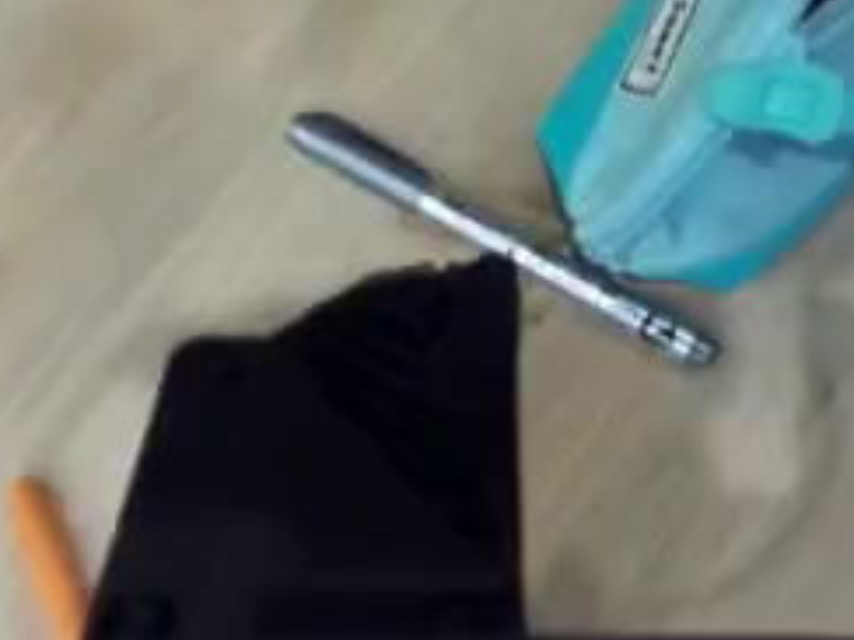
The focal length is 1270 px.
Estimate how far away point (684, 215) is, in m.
0.330
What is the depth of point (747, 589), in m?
0.368
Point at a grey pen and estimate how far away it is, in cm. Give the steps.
Pixel: (330, 141)
Edges: (294, 119), (713, 358)
Size in pixels = √((713 - 294)² + (358 - 119)²) = 482 px
True size ≈ 14.0 cm
Depth = focal length · true size / size in pixels = 1270 · 14.0 / 482 = 36.9 cm
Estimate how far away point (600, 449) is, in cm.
37.2
